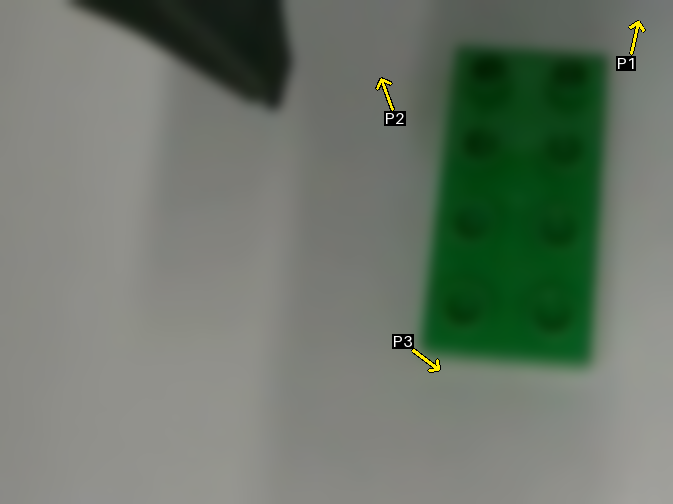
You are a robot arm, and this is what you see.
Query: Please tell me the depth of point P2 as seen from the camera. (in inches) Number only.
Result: 8
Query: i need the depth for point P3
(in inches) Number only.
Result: 7
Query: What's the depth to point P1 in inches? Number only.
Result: 7
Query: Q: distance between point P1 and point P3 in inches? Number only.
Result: 3
